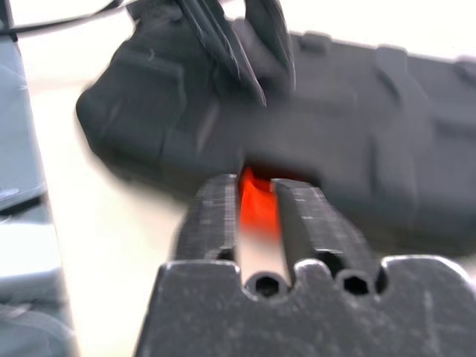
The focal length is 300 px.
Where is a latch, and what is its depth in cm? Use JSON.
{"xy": [256, 204], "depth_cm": 12.9}
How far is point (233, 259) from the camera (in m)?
0.068
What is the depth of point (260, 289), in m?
0.061
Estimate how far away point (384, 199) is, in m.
0.121
